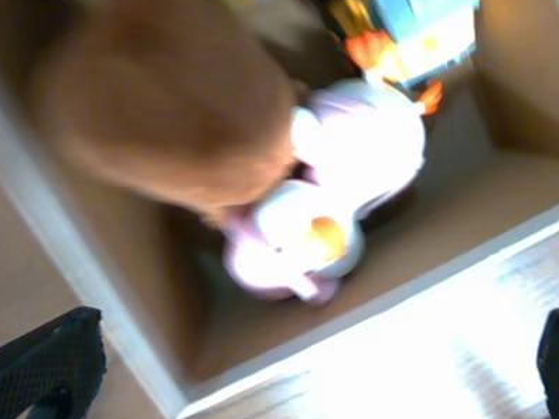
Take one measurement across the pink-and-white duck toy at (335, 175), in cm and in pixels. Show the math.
Physical size ≈ 10.2 cm
Opposite edges: (264, 297), (388, 87)
Apparent size = sqrt((388 - 264)^2 + (297 - 87)^2) = 244 px
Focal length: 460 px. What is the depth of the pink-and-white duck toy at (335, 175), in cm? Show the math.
Distance = focal length * physical size / apparent size = 460 * 10.2 / 244 = 19.2 cm
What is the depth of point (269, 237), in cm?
18.0
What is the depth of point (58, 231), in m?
0.148
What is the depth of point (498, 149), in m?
0.251
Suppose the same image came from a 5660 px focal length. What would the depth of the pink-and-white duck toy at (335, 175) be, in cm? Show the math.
Distance = focal length * physical size / apparent size = 5660 * 10.2 / 244 = 236.6 cm
